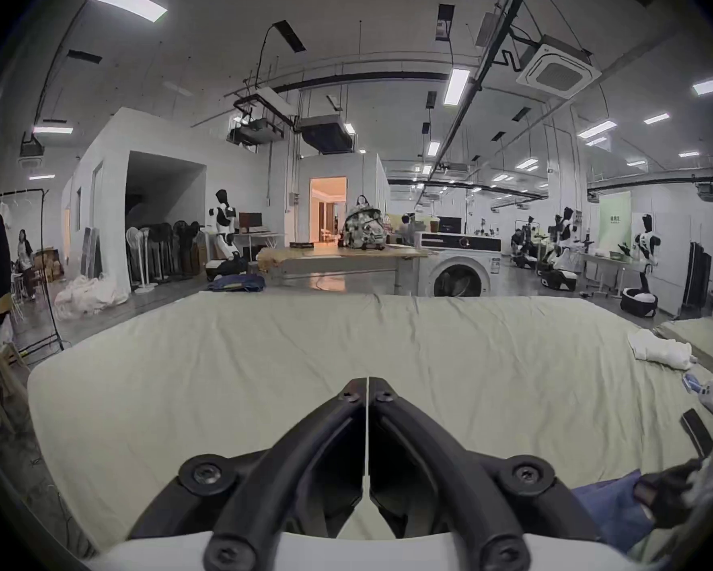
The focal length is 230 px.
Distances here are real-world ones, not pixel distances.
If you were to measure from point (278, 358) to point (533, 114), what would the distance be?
29.635 feet

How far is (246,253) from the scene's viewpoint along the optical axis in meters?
5.18

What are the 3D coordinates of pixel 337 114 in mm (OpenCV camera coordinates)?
(-471, -3956, 4365)

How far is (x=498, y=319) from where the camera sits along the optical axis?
699 mm

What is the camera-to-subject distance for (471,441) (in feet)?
0.88

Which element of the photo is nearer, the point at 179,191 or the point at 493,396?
the point at 493,396

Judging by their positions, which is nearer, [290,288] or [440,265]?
[290,288]

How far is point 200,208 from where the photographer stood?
4041 millimetres

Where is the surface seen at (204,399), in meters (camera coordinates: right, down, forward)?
(-0.272, 0.205, 0.321)

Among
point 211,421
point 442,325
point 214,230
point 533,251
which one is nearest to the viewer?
point 211,421

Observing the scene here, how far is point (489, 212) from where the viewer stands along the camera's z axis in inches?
263.21

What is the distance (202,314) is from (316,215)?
21.706 ft

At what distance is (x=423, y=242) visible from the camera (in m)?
1.45

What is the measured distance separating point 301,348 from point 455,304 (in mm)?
628

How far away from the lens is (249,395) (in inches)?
13.97

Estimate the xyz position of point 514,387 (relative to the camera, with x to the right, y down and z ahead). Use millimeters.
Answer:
(318, 212, 364)

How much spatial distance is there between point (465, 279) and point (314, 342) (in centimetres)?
139.9

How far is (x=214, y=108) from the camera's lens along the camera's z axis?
3633 millimetres

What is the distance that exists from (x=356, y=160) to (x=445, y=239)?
559.4 centimetres

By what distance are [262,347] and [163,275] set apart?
4837mm

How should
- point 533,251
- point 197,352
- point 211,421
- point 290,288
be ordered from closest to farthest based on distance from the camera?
point 211,421, point 197,352, point 290,288, point 533,251

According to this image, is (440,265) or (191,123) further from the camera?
(191,123)

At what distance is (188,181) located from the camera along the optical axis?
3972 mm
